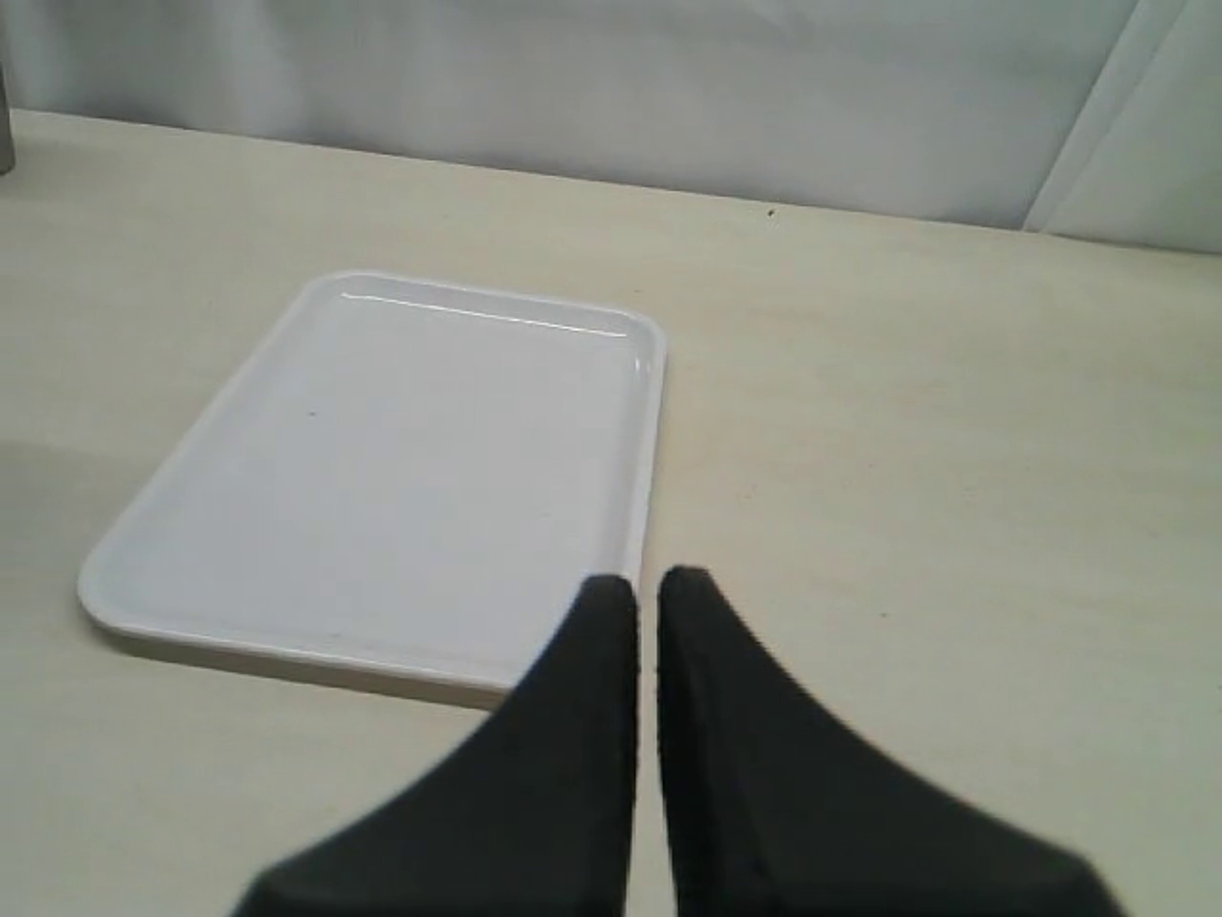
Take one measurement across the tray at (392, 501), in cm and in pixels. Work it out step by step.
Physical size ≈ 20.0 cm
Opposite edges: (177, 445), (646, 512)
Size in the image = √((646 − 177)² + (512 − 445)²) = 474 px
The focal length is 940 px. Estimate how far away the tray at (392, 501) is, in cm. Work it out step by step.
Depth = focal length × physical size ÷ size in the image = 940 × 20.0 ÷ 474 = 39.7 cm
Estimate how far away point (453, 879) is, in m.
0.053
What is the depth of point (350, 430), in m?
0.438
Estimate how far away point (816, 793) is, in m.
0.066
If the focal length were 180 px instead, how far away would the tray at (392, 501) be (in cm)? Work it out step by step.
Depth = focal length × physical size ÷ size in the image = 180 × 20.0 ÷ 474 = 7.6 cm
